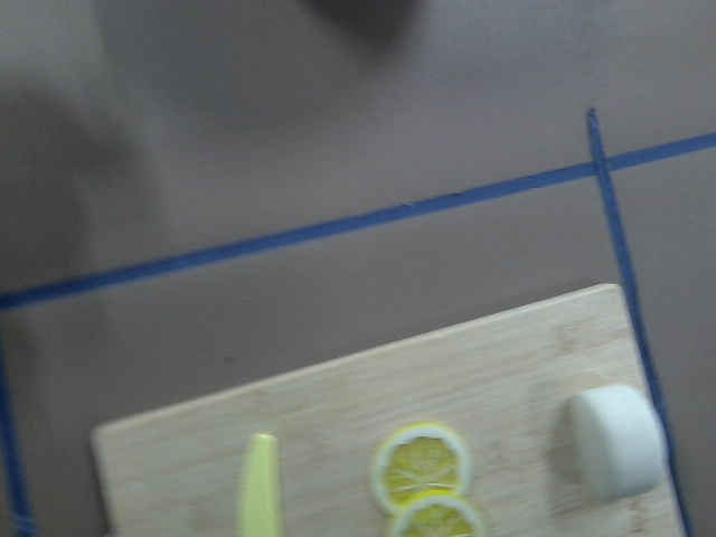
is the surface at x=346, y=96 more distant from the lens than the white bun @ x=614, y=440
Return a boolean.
true
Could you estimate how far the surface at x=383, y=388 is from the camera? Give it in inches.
about 12.5 inches
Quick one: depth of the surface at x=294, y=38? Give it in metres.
about 0.341 metres
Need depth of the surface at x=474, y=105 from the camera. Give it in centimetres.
about 34.9 centimetres
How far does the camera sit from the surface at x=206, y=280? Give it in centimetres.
about 32.8 centimetres
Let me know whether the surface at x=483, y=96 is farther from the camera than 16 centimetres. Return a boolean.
true
